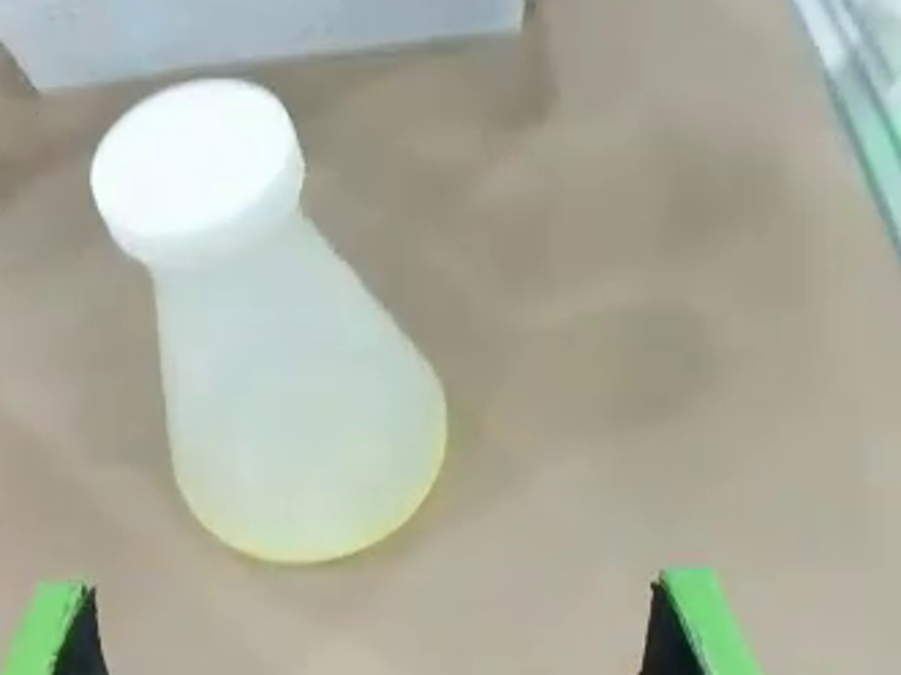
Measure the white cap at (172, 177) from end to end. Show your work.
True span ≈ 5.1 cm
Edges: (97, 203), (296, 136)
Span in pixels = √((296 − 97)² + (203 − 136)²) = 210 px
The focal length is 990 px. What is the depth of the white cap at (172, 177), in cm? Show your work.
Distance from the camera = focal length × true span / span in pixels = 990 × 5.1 / 210 = 24.0 cm
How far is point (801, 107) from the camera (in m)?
0.439
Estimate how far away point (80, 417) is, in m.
0.395
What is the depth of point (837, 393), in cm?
35.6
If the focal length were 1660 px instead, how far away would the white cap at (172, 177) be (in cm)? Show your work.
Distance from the camera = focal length × true span / span in pixels = 1660 × 5.1 / 210 = 40.3 cm
